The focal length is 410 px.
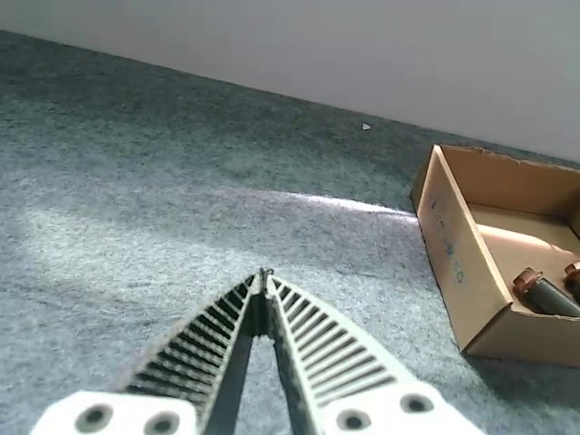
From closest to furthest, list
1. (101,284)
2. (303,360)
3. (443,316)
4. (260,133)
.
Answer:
(303,360)
(101,284)
(443,316)
(260,133)

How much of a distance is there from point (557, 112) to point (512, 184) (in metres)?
0.15

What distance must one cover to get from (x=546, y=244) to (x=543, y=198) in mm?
42

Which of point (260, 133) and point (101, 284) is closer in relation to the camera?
point (101, 284)

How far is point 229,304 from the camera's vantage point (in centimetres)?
11.3

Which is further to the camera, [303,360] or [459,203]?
[459,203]

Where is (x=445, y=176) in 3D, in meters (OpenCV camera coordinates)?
(0.110, -0.029, 0.291)

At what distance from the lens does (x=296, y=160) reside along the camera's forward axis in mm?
357

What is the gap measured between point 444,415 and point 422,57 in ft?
1.32

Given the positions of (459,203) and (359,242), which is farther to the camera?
(359,242)

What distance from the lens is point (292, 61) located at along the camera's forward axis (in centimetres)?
42.2

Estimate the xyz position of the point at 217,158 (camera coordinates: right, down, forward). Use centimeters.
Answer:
(-6.1, -4.9, 33.9)

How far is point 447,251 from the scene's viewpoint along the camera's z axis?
10.76 inches

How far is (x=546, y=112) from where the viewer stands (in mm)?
430

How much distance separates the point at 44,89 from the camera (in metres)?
0.37

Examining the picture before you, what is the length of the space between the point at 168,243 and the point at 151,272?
25 mm

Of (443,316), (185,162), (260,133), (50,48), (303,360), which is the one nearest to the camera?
(303,360)

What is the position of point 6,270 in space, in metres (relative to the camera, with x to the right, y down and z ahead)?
(-0.157, 0.029, 0.227)

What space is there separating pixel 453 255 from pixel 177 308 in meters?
0.17

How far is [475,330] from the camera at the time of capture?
0.753 ft

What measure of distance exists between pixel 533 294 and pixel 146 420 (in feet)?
0.90

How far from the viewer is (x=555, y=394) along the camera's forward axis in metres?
0.23

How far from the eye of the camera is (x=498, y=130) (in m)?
0.45
